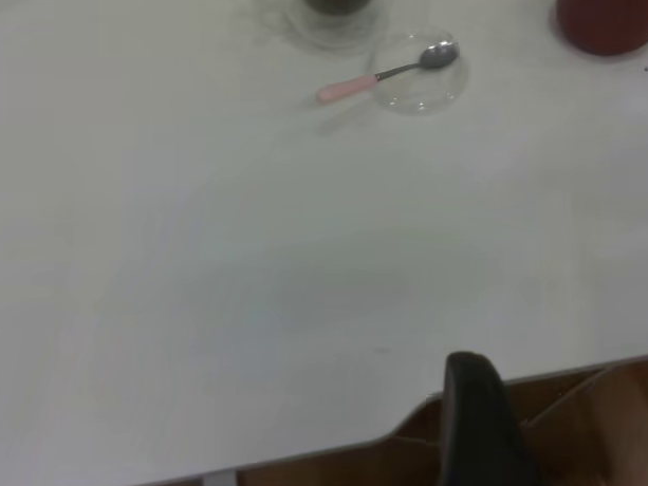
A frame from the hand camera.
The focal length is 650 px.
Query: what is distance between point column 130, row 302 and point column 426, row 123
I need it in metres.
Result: Roughly 0.286 m.
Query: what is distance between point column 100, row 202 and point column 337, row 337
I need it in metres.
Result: Roughly 0.232 m.
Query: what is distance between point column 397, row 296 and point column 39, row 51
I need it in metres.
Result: Roughly 0.412 m.
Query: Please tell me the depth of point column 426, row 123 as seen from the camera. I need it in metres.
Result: Roughly 0.556 m.
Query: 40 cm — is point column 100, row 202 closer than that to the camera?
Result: No.
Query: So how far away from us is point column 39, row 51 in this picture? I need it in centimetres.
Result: Roughly 62.0 cm.
